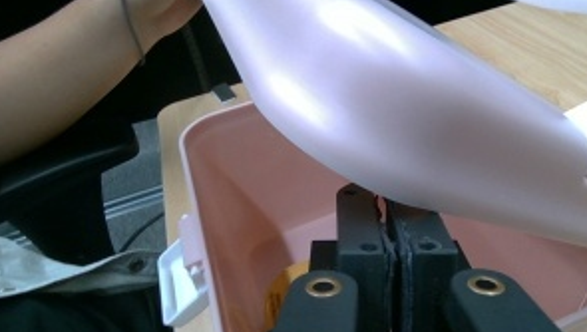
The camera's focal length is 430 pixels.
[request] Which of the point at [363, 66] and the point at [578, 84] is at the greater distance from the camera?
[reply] The point at [578, 84]
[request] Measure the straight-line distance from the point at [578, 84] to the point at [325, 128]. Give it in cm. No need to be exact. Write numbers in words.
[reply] Forty-nine centimetres
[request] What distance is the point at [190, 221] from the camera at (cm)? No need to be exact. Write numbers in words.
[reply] Twenty-two centimetres
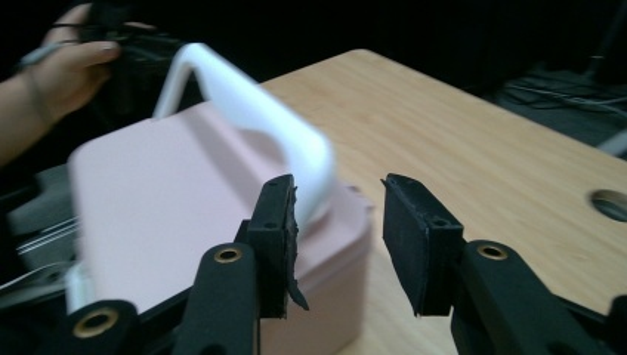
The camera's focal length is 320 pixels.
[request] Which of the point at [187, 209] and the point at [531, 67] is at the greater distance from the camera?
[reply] The point at [531, 67]
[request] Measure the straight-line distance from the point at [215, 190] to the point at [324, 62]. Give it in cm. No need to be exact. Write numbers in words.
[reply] Fifty-four centimetres
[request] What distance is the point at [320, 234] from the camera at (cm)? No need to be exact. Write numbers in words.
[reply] Twenty centimetres
